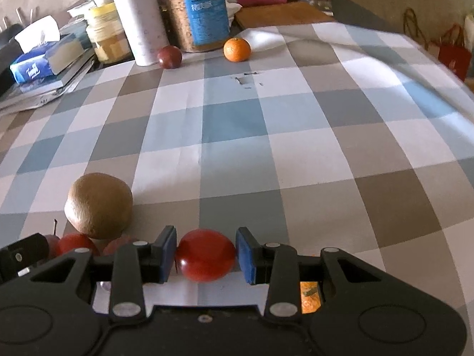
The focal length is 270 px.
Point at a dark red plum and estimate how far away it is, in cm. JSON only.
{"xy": [170, 57], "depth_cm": 35.9}
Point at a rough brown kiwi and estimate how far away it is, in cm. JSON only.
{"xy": [100, 206], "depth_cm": 17.6}
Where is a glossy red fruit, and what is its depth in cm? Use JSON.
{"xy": [206, 254], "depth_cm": 12.4}
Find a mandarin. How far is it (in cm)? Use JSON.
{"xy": [237, 49], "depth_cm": 33.9}
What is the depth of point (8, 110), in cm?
44.8
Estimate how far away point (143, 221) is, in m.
0.205
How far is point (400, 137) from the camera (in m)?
0.208
